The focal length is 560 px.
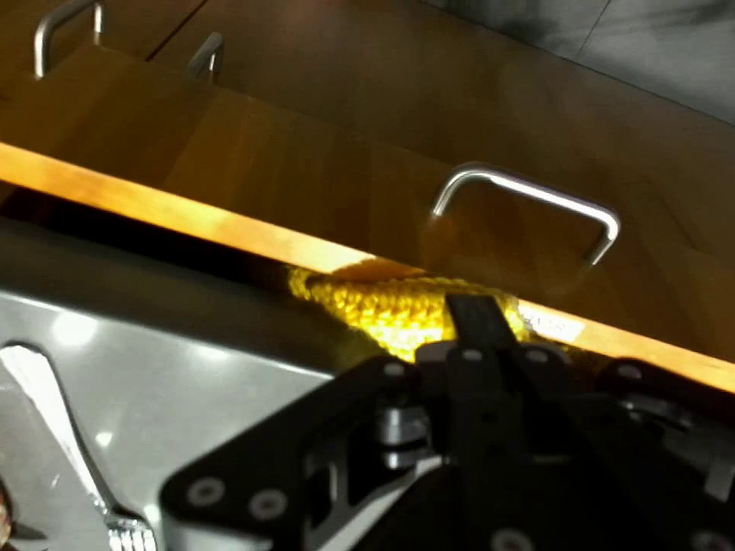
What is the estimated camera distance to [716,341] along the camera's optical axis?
0.942 feet

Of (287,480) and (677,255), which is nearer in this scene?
(287,480)

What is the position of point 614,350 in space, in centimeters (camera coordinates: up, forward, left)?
(-3.6, 26.9, -11.9)

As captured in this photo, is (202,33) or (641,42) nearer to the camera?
(202,33)

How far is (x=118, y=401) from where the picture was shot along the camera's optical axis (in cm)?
26.1

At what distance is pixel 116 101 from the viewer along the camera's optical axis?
9.86 inches

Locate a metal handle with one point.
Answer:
(532, 192)

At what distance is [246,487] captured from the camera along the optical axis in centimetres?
8.6

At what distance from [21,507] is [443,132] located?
1.515 ft

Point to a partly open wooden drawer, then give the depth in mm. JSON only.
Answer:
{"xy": [311, 192], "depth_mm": 250}

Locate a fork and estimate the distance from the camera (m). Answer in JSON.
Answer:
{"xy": [58, 413], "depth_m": 0.263}

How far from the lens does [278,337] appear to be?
24.3 centimetres

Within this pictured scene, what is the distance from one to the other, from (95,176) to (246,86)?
32.4cm

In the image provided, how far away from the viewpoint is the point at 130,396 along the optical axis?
0.258 metres

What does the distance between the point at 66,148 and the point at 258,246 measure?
0.264 feet

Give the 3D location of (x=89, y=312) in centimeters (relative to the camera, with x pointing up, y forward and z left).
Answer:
(-1.5, 22.2, 10.9)

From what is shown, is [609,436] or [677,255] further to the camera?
[677,255]

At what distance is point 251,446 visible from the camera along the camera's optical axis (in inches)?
3.74

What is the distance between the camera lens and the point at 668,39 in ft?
3.311

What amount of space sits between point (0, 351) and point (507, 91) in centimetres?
67.5

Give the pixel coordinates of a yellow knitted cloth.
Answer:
[388, 310]
